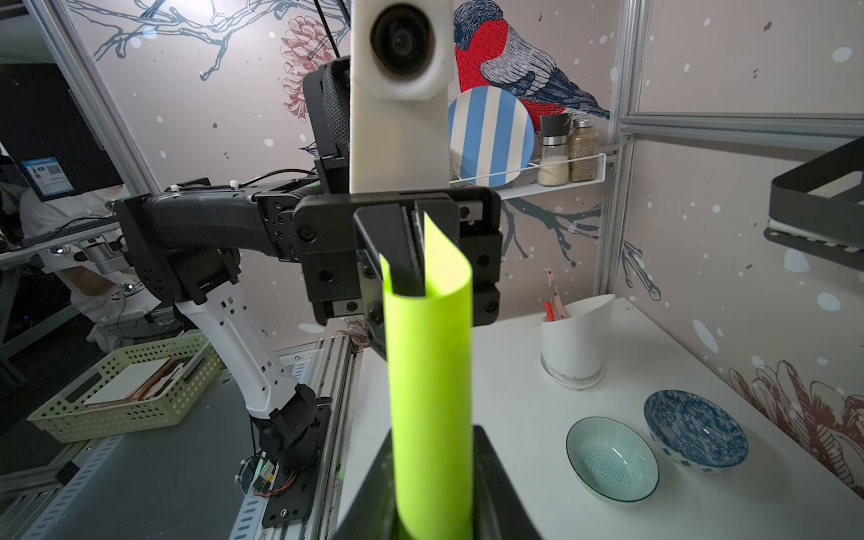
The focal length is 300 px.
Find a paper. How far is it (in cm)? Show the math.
Location: (439, 477)
Edges: (389, 381), (470, 375)
Apparent size = √((470 − 389)² + (381 − 375)²) = 81 px
Real size ≈ 1.5 cm
Distance = focal length × real size ÷ apparent size = 300 × 1.5 ÷ 81 = 5.6 cm
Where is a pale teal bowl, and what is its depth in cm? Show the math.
Location: (613, 460)
Edges: (587, 486), (636, 433)
Apparent size = √((636 − 587)² + (486 − 433)²) = 72 px
Real size ≈ 10.3 cm
Distance = focal length × real size ÷ apparent size = 300 × 10.3 ÷ 72 = 42.9 cm
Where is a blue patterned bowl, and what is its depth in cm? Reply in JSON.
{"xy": [697, 434], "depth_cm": 47.2}
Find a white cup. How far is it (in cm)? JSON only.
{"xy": [574, 336], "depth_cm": 53.4}
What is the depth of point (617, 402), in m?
0.55
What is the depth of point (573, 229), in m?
0.80
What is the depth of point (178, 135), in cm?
60.1
